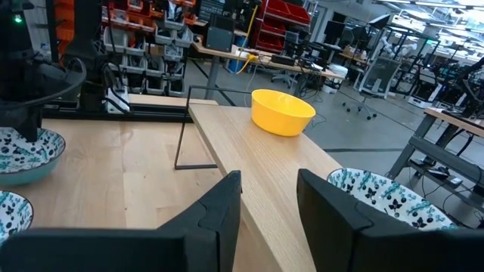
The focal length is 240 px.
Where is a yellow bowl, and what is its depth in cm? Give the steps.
Pixel: (283, 114)
Endpoints: (252, 103), (307, 123)
Apparent span = √((307 - 252)² + (123 - 103)²) = 59 px
True span ≈ 10.2 cm
Distance from the camera = focal length · true span / apparent span = 240 · 10.2 / 59 = 41.5 cm
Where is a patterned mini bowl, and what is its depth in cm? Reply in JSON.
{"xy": [16, 206], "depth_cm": 29.3}
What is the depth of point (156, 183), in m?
0.450
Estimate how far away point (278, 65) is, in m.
2.535
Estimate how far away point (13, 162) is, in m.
0.395
